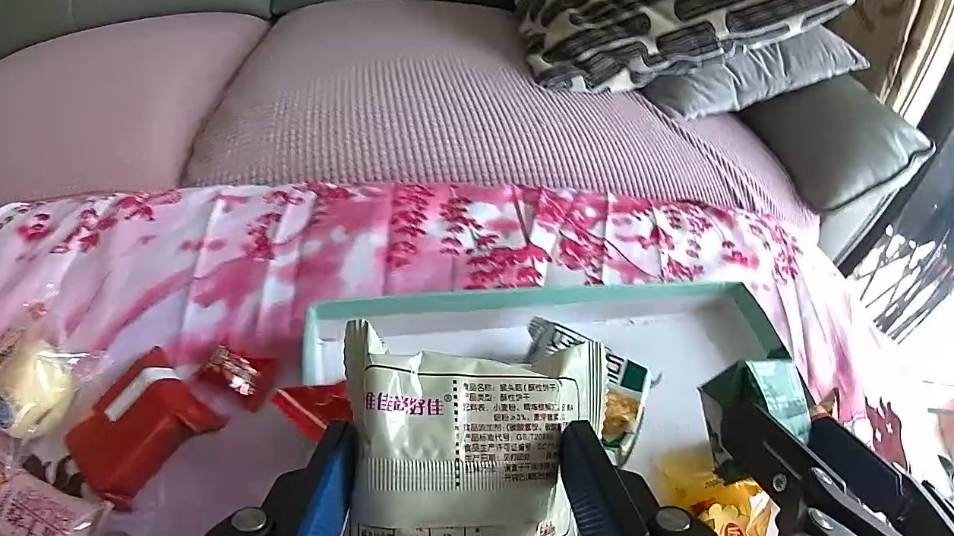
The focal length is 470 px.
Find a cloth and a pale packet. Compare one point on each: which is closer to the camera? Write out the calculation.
Cloth: at (181, 271), depth ≈ 25.4 cm
Pale packet: at (459, 439), depth ≈ 10.8 cm
Depths: 10.8 < 25.4
Answer: pale packet
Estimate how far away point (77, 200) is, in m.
0.283
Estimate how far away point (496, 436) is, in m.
0.111
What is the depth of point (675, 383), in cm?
26.4
